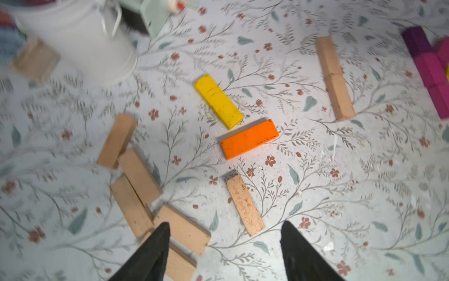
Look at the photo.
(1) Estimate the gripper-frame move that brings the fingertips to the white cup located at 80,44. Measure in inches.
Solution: Left 6.8 inches, up 3.9 inches, forward 6.0 inches
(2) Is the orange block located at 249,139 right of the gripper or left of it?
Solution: Right
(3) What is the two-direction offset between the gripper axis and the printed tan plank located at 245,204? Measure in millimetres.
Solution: Right 29 millimetres, down 84 millimetres
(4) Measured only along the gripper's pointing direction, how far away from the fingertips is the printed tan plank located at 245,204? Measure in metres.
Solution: 0.093 metres
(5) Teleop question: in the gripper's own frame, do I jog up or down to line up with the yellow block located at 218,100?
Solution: Up
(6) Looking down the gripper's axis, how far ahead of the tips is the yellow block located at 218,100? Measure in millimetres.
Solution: 184 millimetres
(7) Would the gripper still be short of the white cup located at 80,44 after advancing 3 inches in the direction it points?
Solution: Yes
